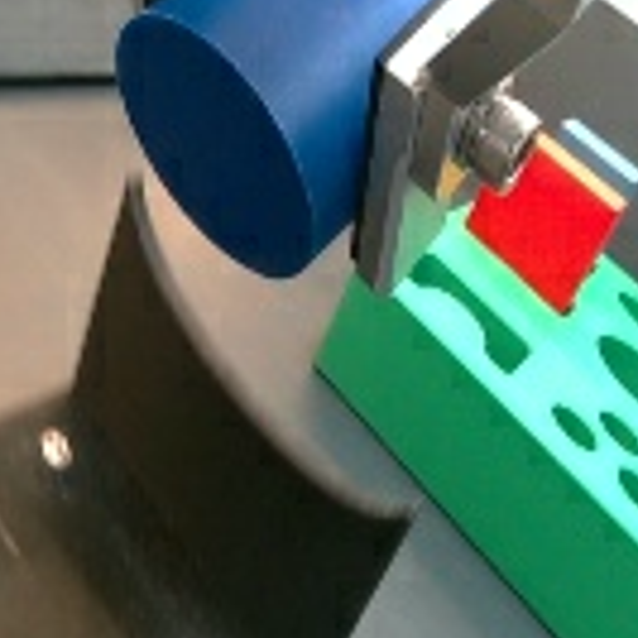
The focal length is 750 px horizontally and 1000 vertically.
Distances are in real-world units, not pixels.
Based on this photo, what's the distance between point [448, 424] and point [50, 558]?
17.8 centimetres

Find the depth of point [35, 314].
29.4 centimetres

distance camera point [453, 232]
41.5 centimetres

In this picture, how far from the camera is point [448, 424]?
33.3 centimetres

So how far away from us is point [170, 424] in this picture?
24.4 centimetres

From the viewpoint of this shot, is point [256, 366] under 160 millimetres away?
no

